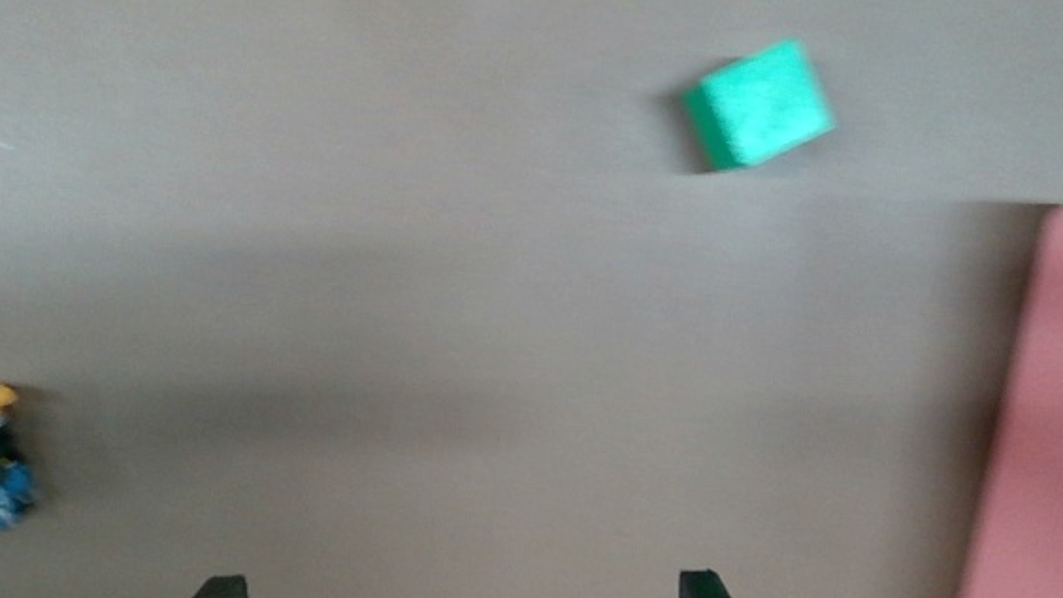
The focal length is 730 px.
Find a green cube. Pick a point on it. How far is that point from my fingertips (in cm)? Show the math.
Where the fingertips would meet: pixel (465, 583), depth ≈ 16.4 cm
Green cube: pixel (762, 106), depth ≈ 35.7 cm
Ahead = object depth - fingertip depth = 35.7 - 16.4 = 19.3 cm
Right of the fingertips ≈ 13.3 cm
Down from the fingertips ≈ -16.4 cm
Straight-line distance = sqrt(ahead^2 + right^2 + down^2) = sqrt(19.3^2 + 13.3^2 + (-16.4)^2) = 28.6 cm
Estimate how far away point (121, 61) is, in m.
0.39
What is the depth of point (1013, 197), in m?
0.42
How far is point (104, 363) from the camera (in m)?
0.42
